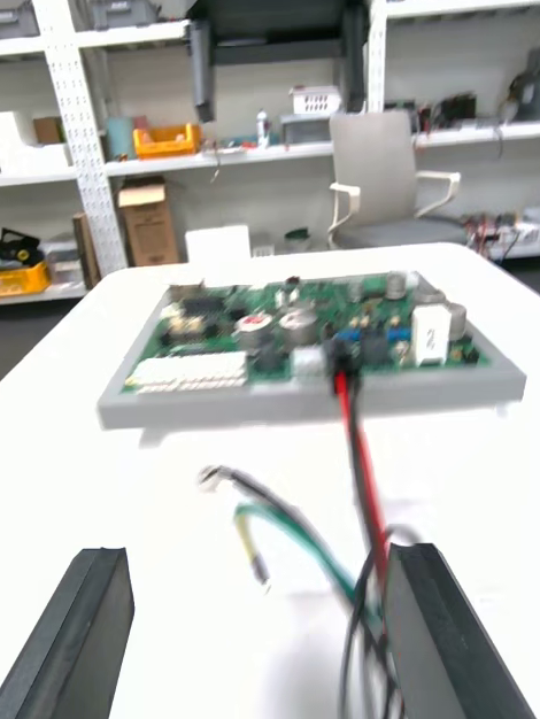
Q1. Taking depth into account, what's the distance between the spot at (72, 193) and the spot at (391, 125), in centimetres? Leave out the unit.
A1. 184.5

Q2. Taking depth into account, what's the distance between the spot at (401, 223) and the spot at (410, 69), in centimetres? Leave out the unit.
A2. 118.3

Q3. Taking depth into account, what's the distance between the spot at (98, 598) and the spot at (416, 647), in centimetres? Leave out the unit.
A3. 6.1

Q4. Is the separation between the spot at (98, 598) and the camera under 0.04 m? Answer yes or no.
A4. No

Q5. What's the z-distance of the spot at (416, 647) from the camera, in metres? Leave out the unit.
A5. 0.084

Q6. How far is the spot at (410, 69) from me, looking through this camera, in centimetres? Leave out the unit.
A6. 263.7

